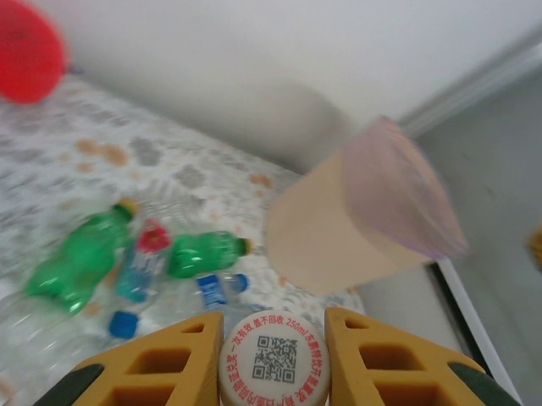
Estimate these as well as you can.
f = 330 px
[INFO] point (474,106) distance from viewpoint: 845 millimeters
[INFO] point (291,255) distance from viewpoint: 625 millimeters
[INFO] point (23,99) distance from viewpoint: 424 millimeters
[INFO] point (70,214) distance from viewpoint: 422 millimeters
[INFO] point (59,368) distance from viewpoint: 335 millimeters
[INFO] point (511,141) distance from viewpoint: 778 millimeters
